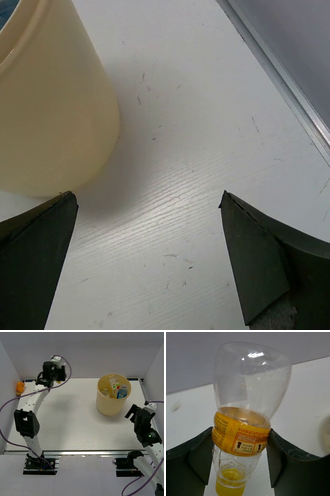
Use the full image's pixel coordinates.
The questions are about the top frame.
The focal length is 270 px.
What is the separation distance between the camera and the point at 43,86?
0.198 meters

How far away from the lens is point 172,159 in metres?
0.376

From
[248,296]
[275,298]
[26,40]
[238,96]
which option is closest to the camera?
[275,298]

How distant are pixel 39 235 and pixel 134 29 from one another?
17.31 inches

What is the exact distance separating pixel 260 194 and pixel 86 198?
0.235 meters

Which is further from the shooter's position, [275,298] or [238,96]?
[238,96]

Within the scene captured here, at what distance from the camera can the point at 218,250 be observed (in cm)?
33.2

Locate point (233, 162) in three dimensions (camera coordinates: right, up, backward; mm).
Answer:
(92, 3, -364)

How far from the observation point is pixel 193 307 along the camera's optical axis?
31.6 cm

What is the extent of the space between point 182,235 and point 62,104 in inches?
8.39

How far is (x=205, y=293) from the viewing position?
1.047 feet

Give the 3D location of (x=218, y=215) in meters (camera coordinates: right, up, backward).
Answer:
(0.068, -0.065, -0.345)

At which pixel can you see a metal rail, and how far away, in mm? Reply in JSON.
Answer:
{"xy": [297, 103], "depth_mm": 395}

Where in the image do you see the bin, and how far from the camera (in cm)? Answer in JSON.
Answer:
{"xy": [22, 116], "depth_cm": 19.7}

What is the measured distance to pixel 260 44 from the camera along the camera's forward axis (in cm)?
43.9

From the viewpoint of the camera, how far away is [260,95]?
1.277 ft

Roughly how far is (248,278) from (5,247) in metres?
0.087

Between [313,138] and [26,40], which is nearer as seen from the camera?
[26,40]

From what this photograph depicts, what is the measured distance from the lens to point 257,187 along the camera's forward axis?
349 millimetres
